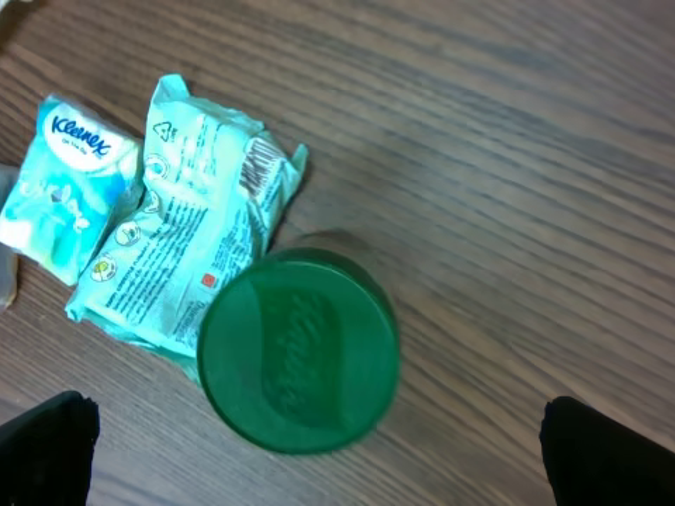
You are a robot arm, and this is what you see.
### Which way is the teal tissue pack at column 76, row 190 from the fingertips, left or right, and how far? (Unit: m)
0.113 m left, approximately.

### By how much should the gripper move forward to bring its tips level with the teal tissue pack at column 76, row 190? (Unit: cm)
Something like 12.3 cm.

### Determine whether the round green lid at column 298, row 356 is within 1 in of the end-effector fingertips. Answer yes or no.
No

